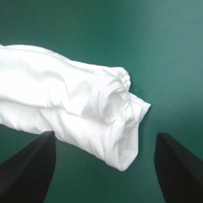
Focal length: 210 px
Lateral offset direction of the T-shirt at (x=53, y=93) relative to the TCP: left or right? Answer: Left.
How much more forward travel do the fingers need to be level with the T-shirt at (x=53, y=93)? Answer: 4.5 inches.
